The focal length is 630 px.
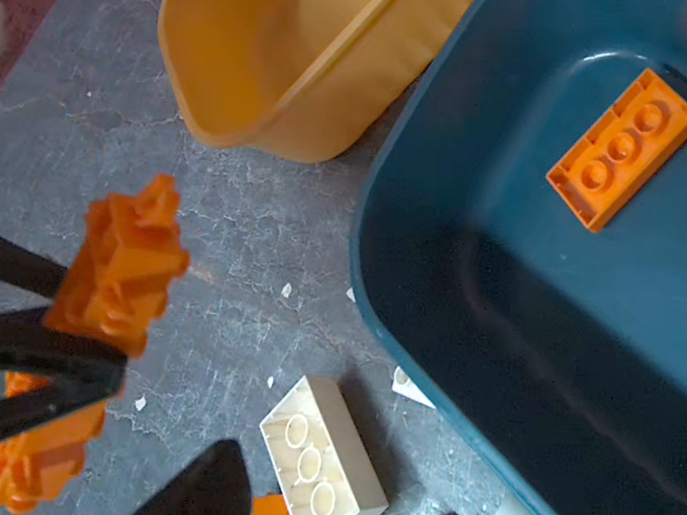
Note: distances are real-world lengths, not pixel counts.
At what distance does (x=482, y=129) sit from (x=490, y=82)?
2.1 cm

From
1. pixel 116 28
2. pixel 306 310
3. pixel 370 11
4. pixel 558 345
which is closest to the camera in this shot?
pixel 558 345

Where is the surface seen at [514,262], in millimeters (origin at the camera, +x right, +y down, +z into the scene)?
(76, 3, 278)

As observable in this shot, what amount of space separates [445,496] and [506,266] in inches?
3.64

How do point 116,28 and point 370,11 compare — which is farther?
point 116,28

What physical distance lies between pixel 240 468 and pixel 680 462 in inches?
6.91

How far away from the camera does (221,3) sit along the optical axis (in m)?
0.422

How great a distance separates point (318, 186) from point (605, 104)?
0.585 feet

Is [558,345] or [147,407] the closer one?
[558,345]

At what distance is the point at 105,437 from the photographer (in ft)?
1.479

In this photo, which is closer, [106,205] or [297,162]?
[106,205]

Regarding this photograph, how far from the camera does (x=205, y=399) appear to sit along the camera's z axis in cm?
40.1

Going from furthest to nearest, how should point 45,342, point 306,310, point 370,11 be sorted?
point 306,310
point 370,11
point 45,342

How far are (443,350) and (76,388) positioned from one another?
116 mm

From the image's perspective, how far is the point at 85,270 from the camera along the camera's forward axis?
243mm

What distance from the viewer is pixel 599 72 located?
26.3 cm

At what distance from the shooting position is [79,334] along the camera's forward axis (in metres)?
0.238

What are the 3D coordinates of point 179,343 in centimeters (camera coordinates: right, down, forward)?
(-8.6, 4.2, 42.8)

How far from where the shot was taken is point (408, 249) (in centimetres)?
27.5

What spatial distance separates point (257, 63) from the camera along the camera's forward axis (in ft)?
1.395

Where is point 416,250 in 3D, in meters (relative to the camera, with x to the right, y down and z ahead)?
(0.032, -0.003, 0.279)

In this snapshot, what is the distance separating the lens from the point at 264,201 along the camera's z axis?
0.410 m

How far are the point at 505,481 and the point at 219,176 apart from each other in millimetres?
302
